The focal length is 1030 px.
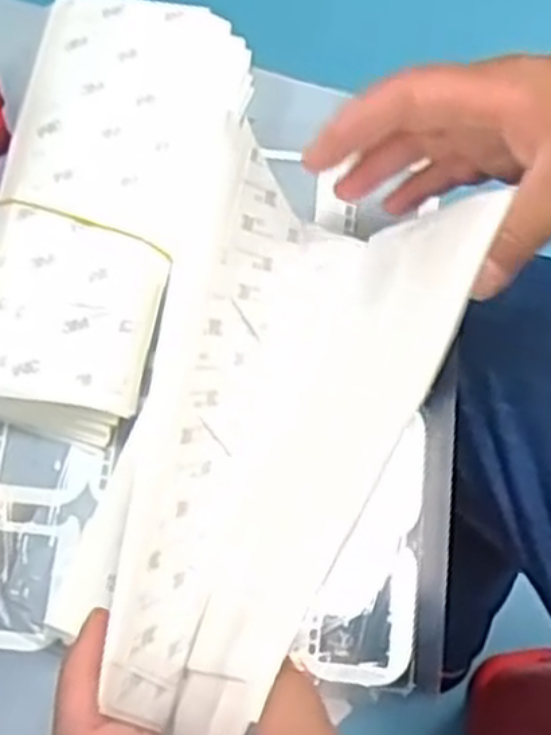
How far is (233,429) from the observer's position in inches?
16.99

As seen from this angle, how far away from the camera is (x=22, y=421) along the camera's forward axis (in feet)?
1.593

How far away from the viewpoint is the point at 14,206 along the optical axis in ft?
1.625

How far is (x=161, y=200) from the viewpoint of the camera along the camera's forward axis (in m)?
0.494

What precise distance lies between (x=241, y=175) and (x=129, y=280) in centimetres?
8.9

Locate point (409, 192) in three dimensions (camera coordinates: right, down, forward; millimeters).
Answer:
(62, -81, 489)

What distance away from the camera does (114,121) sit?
0.506m

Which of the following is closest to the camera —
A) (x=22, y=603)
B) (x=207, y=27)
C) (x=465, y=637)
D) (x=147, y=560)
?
(x=147, y=560)

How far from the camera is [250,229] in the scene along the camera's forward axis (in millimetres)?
426

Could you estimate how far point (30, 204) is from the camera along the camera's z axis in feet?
1.623

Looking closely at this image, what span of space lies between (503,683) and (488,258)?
0.630m

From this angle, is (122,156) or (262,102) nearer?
(122,156)

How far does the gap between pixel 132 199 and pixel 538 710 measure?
56.7 centimetres

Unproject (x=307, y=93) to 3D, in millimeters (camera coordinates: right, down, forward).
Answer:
(17, -145, 562)

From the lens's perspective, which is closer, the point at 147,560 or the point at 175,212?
the point at 147,560

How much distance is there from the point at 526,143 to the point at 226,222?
12.1 cm

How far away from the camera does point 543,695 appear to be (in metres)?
0.832

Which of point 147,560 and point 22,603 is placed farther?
point 22,603

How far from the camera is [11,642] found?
0.453 m

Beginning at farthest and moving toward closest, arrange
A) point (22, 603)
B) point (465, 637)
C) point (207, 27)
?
point (465, 637) → point (207, 27) → point (22, 603)

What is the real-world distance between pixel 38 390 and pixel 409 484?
17.5 centimetres

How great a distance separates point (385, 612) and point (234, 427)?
116mm

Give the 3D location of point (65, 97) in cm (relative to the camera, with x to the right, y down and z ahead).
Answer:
(-10.2, -13.0, 51.2)
